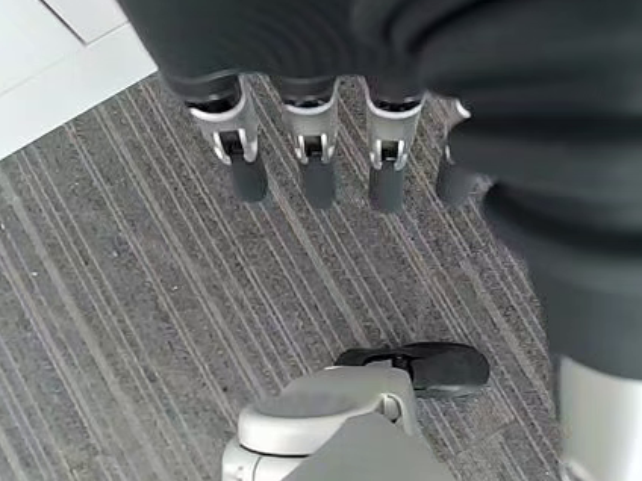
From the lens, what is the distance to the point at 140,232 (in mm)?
701

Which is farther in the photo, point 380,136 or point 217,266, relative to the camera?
point 217,266

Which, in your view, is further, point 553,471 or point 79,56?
point 79,56

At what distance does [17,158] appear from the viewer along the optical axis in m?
0.746

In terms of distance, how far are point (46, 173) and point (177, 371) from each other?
1.096ft

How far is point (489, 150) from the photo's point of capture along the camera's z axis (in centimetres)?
6.4

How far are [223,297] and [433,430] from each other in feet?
1.105

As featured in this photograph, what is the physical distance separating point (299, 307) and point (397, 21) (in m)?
0.595

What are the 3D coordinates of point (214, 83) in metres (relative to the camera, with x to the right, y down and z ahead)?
(-0.025, -0.037, 0.122)

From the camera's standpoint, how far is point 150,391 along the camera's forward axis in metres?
0.660

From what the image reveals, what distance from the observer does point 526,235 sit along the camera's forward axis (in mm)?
65

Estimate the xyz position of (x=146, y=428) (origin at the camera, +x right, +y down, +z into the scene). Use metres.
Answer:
(-0.234, 0.255, 0.652)

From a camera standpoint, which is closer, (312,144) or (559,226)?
(559,226)

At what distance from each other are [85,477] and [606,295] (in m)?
0.760

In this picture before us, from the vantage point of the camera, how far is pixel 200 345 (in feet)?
2.164

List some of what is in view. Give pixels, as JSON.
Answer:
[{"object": "striped floor", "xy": [76, 332]}]

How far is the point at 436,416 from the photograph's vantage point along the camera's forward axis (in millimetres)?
590

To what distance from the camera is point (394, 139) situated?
0.171 meters
